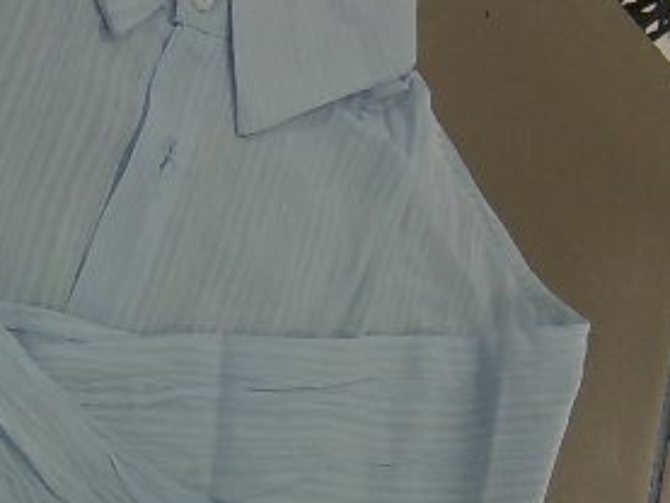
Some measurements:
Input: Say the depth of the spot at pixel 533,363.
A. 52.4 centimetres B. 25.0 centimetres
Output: A.
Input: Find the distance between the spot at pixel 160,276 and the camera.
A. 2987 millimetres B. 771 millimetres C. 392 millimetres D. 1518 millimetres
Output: C.
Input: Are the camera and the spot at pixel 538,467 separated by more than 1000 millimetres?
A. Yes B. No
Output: B.
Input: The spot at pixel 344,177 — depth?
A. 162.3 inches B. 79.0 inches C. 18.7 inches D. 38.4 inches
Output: C.
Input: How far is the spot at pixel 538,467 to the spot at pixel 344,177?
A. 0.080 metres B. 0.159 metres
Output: B.
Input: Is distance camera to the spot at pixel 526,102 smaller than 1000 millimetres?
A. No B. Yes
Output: B.
